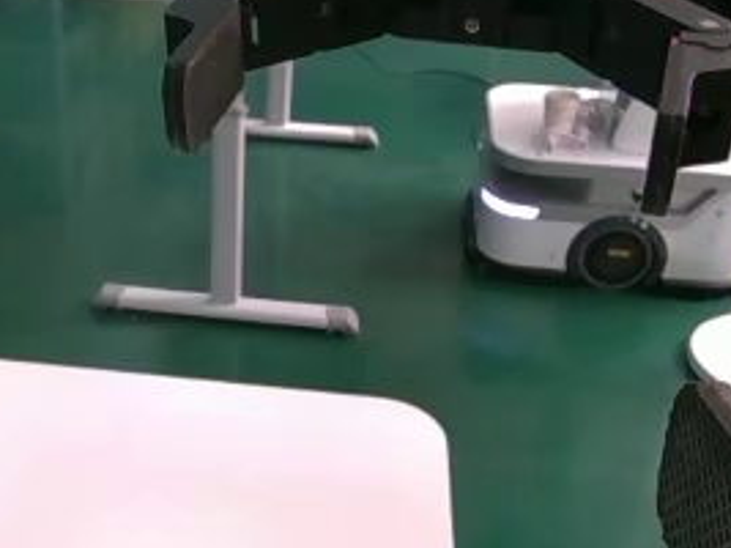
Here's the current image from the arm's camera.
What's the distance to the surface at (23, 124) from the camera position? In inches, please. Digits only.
116.0

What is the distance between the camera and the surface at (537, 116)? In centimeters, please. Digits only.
242.4

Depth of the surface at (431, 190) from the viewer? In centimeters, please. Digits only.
276.0

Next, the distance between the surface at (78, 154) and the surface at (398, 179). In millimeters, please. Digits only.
766

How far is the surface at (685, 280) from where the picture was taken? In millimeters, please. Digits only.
2404

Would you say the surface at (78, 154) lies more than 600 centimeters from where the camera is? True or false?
False

